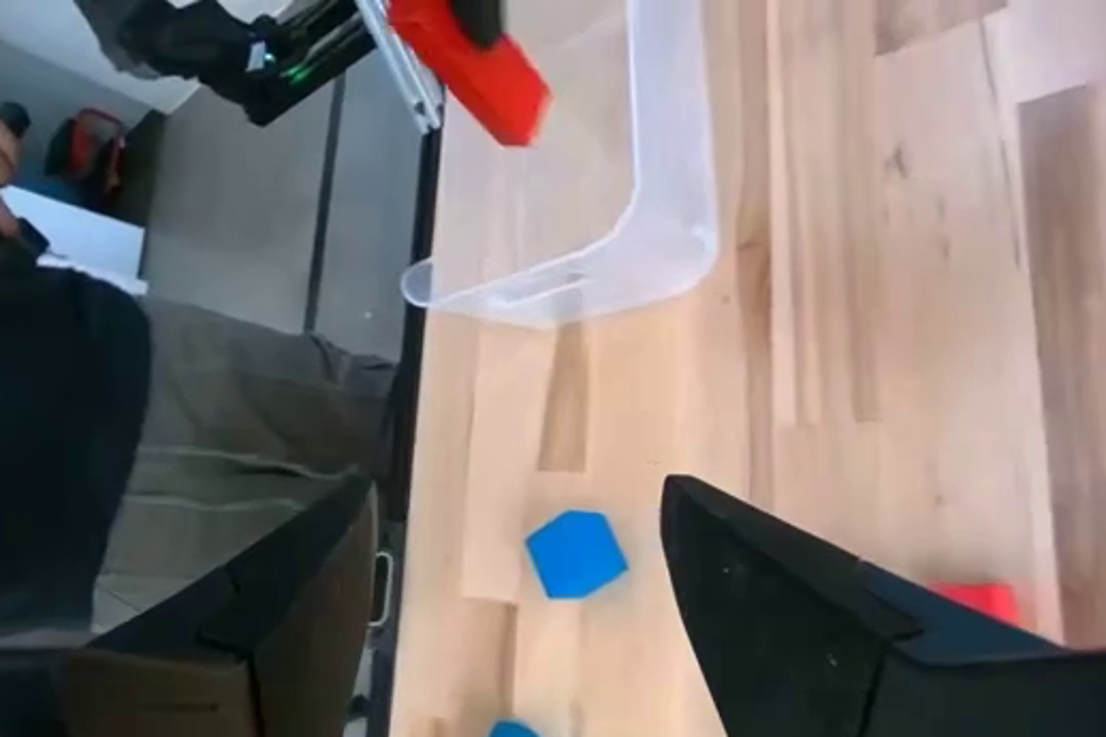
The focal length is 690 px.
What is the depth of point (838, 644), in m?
0.064
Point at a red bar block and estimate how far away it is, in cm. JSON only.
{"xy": [494, 82], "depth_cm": 23.3}
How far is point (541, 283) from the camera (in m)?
0.315
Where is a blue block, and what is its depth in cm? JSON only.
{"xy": [573, 545], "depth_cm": 32.1}
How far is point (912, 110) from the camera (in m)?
0.274
